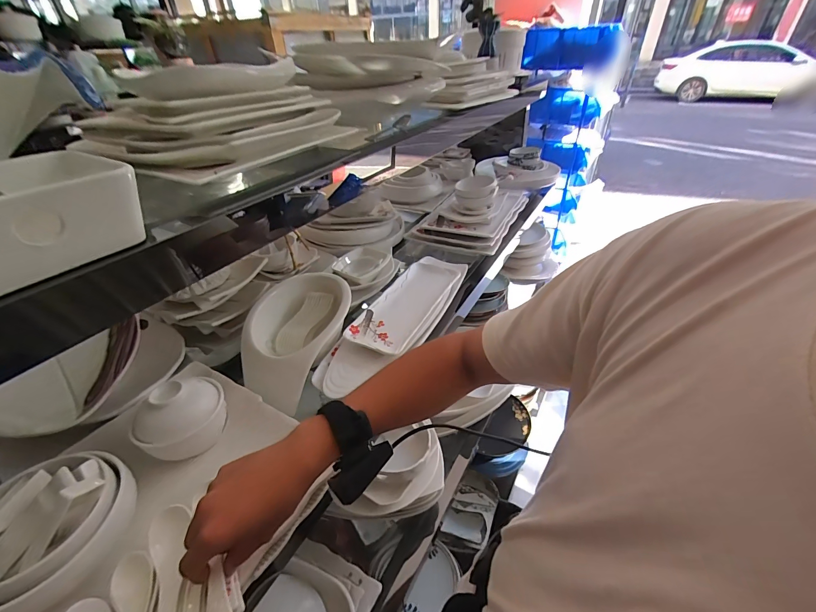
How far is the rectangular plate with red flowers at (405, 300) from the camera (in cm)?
73.5
